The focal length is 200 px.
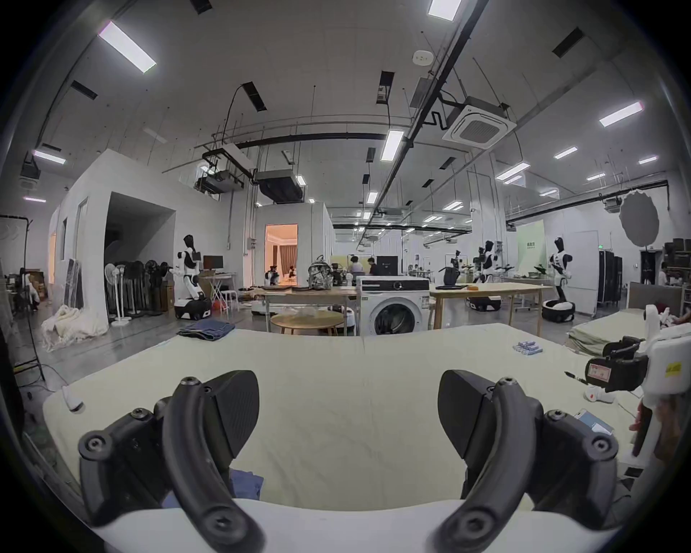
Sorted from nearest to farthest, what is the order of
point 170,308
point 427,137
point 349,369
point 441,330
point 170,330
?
point 349,369, point 441,330, point 170,330, point 170,308, point 427,137

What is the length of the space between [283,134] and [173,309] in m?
5.732

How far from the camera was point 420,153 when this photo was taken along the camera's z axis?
655.0cm

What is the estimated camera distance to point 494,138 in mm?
2484

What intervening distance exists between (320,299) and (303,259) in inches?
197.48

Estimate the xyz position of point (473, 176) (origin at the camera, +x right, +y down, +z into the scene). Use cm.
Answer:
(464.1, -364.7, 592.7)

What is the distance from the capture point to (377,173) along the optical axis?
8.458 metres

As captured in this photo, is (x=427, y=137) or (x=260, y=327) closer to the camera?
(x=260, y=327)

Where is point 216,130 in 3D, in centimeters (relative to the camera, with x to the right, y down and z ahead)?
(-402.9, -460.0, 448.5)

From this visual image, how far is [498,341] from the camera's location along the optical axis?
86.1 cm

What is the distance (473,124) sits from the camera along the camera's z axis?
2.294 meters

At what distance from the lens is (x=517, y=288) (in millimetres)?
1695

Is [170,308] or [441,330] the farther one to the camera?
[170,308]

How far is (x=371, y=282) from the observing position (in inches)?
65.12

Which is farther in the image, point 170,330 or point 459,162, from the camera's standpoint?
point 459,162

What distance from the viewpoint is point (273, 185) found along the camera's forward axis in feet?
17.170

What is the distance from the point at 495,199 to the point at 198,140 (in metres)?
10.360

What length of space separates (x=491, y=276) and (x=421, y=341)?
4105mm

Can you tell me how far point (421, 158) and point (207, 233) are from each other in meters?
8.032

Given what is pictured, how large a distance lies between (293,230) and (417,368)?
677.7 centimetres

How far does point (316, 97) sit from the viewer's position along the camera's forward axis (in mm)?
3901

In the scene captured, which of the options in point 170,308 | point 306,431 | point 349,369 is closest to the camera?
point 306,431

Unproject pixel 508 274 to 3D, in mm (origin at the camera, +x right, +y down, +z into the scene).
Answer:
(3973, -73, 3999)
